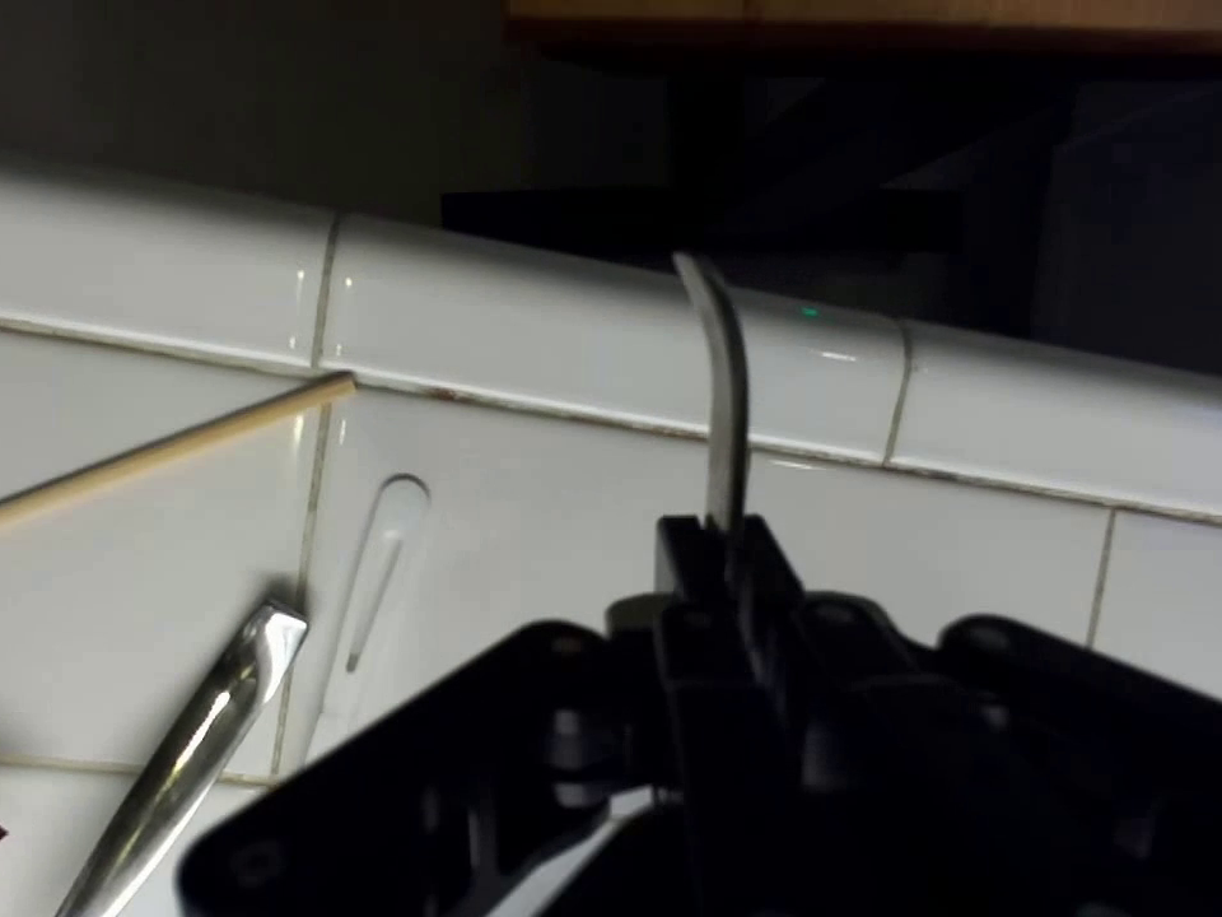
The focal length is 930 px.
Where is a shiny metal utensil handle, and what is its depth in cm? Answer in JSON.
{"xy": [243, 679], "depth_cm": 23.4}
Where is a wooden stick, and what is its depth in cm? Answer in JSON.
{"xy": [210, 434], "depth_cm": 23.1}
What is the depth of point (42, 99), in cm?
102.9
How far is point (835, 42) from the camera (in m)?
0.392
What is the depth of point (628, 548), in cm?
24.6
